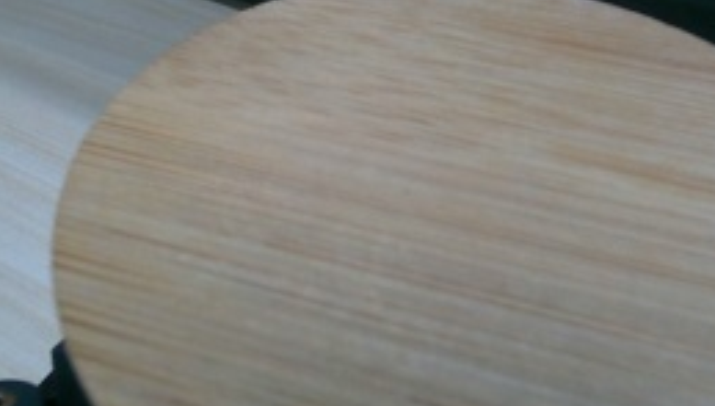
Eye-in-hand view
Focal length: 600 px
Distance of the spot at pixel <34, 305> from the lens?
15.6 centimeters
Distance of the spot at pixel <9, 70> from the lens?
23.7 centimeters
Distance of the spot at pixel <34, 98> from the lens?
22.4 centimeters
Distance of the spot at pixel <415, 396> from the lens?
4.2 centimeters
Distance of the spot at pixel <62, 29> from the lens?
26.3 centimeters
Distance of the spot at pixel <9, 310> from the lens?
15.4 centimeters
